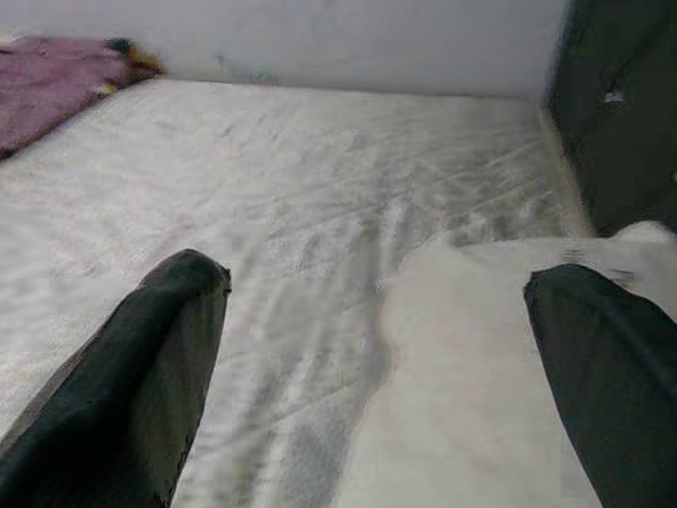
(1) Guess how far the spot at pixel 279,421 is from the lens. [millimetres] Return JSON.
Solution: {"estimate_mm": 486}
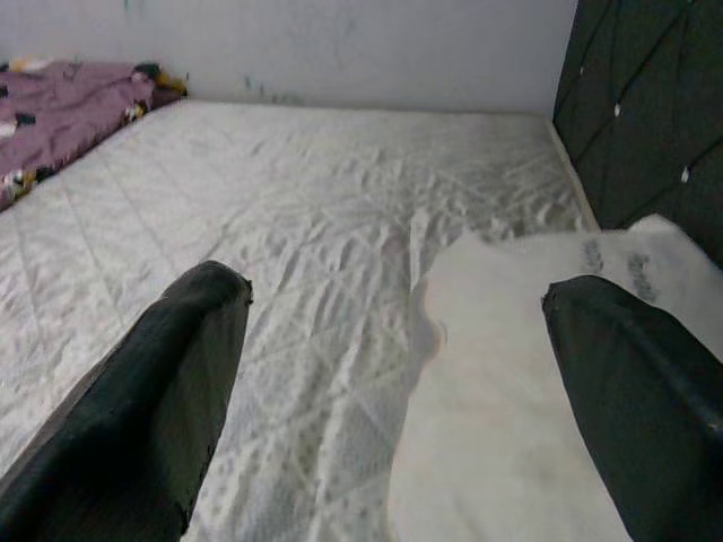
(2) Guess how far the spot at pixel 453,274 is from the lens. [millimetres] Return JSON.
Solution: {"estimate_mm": 536}
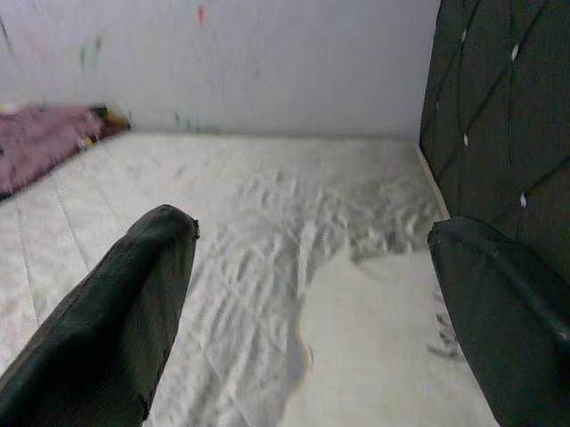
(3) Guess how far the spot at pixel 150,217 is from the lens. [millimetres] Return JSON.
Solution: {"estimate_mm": 87}
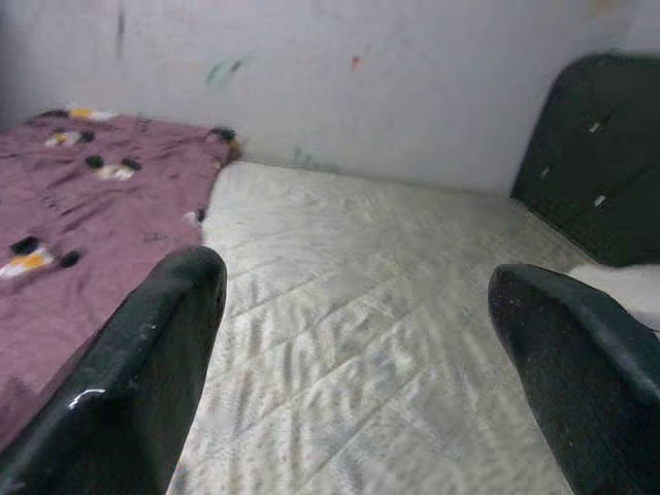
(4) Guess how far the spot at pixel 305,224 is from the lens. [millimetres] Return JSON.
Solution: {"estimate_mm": 1093}
